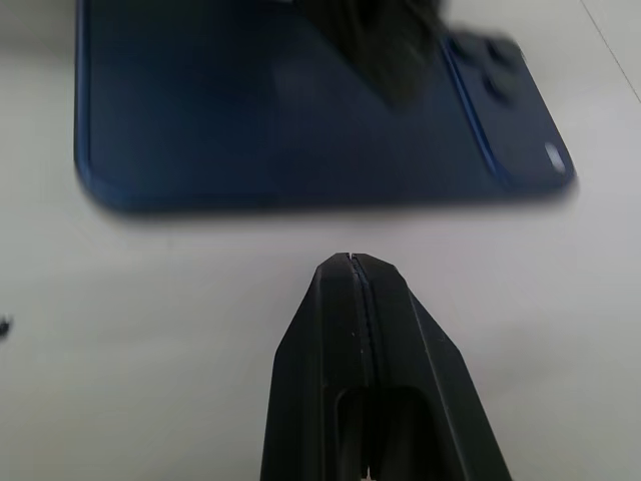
the spot at (420, 313) camera range	70 millimeters
the spot at (100, 52) ↔ the spot at (499, 199) distance	148 millimeters
more remote of the spot at (429, 346) and the spot at (521, 63)	the spot at (521, 63)
real distance the spot at (499, 81) to the spot at (429, 346)	155 millimeters
camera-to-spot at (556, 170) distance	169 millimeters
nearer the camera, the spot at (499, 199) or the spot at (100, 52)	the spot at (100, 52)
camera-to-spot at (499, 81) distance	175 millimeters
